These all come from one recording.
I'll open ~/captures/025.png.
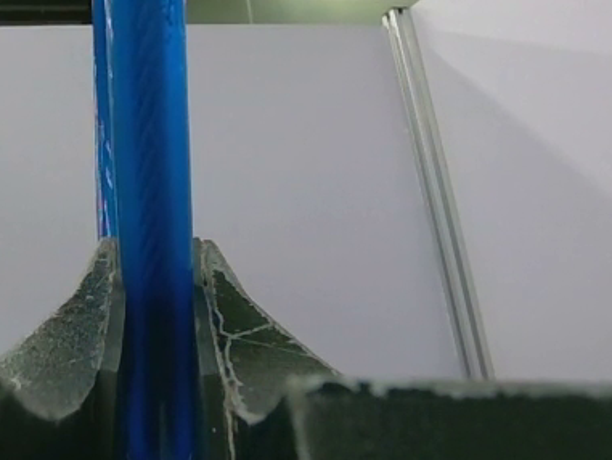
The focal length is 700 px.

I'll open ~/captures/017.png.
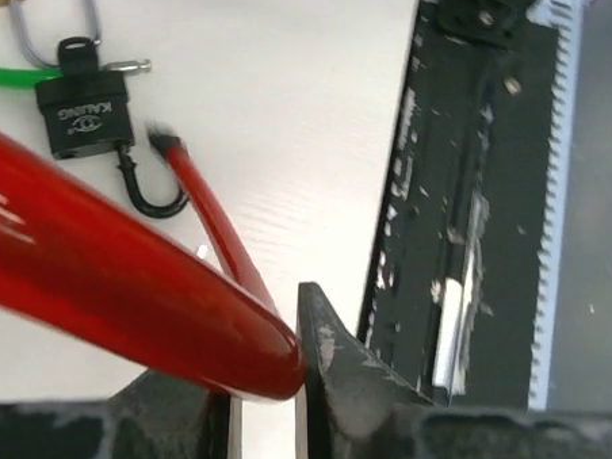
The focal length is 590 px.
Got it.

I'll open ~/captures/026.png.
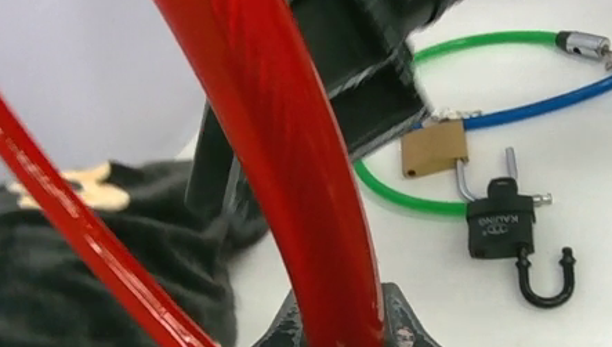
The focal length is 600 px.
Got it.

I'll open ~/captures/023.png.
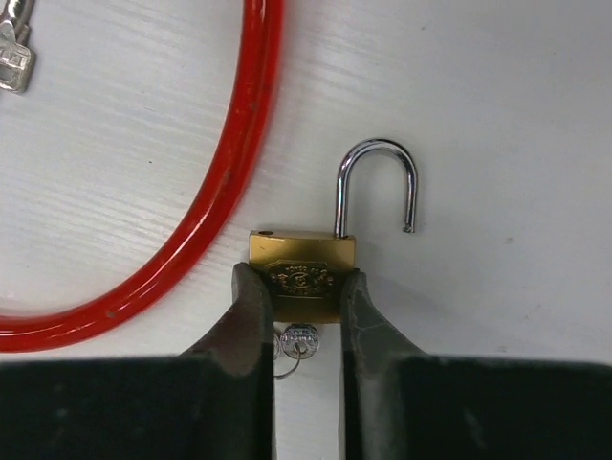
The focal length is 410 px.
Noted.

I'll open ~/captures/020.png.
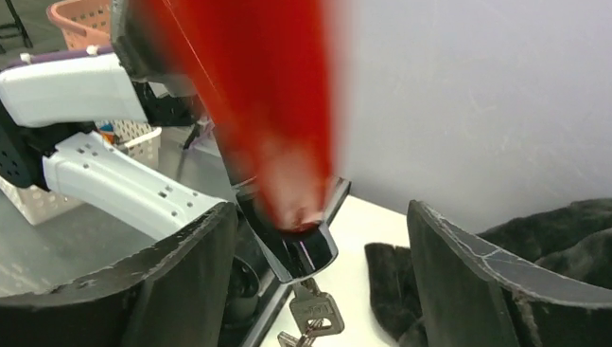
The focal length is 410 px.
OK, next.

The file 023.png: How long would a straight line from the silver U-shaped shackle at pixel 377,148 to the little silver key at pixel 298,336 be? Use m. 0.074 m
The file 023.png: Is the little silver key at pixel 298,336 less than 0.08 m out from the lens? Nope
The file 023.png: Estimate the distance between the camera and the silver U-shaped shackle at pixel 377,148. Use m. 0.146 m
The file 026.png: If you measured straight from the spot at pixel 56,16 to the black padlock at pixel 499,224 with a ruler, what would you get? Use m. 0.574 m
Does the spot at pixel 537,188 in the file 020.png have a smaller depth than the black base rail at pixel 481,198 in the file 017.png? Nope
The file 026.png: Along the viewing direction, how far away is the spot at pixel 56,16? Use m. 0.749 m
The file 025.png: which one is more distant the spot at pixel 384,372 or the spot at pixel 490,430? The spot at pixel 384,372
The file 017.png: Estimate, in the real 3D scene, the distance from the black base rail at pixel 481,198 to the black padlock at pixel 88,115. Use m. 0.271 m
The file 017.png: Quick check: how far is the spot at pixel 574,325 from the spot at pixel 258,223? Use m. 0.229 m
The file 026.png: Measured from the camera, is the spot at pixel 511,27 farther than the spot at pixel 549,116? Yep
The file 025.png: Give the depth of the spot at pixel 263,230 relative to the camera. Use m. 0.939 m
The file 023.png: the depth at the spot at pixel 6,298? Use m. 0.158 m
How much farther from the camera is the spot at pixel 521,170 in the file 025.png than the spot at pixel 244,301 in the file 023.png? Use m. 0.823 m
